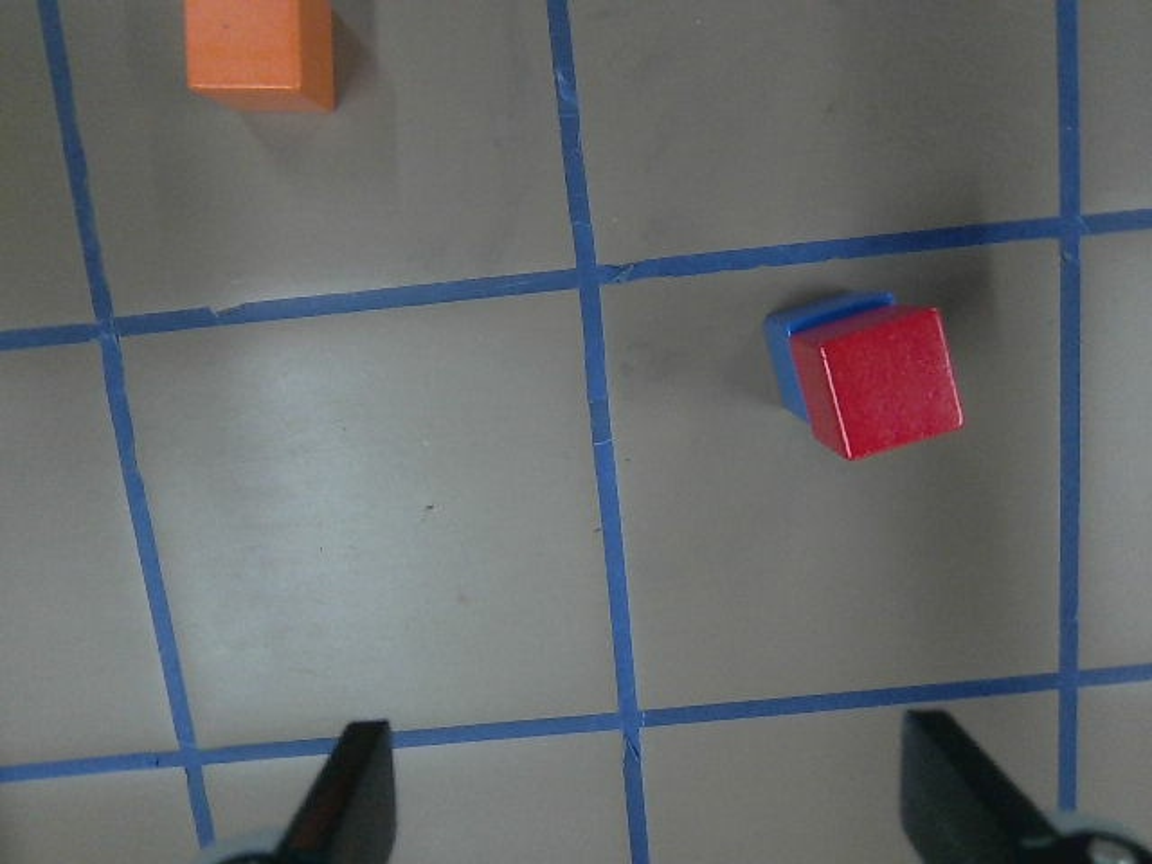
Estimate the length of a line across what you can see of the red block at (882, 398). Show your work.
Real span: about 5.7 cm
Endpoints: (860, 313), (895, 447)
Apparent span = sqrt((895 - 860)^2 + (447 - 313)^2) = 138 px
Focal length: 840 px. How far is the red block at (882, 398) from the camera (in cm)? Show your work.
Distance from the camera = focal length * real span / apparent span = 840 * 5.7 / 138 = 34.7 cm
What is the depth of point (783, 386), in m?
0.407
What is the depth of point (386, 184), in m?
0.409
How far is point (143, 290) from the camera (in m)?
0.419
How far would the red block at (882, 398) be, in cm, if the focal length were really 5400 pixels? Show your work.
Distance from the camera = focal length * real span / apparent span = 5400 * 5.7 / 138 = 223.0 cm
